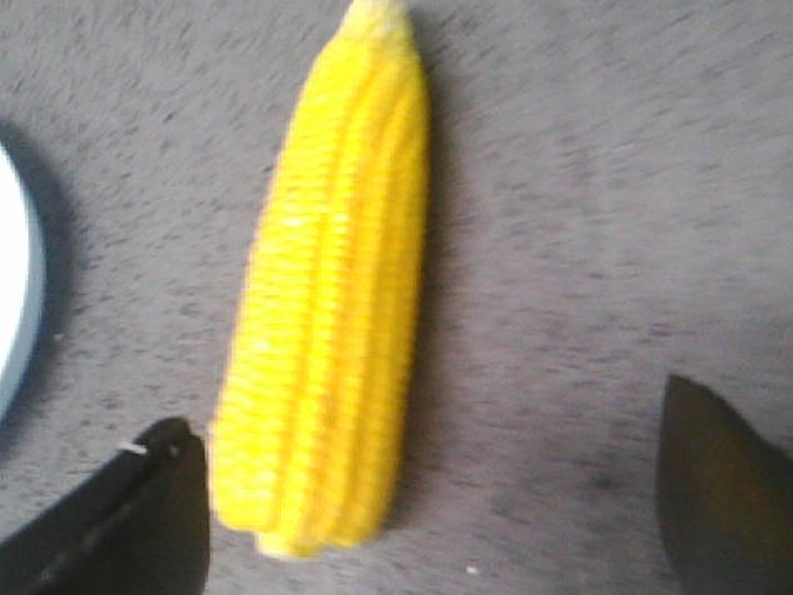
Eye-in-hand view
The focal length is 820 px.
- How far to go forward till I'm level with the corn at 310,415? [mm]
- About 86 mm, forward only.
- Which way, and how far, should the hand shift sideways to be centered on the corn at 310,415? [mm]
- Something like 32 mm to the left.
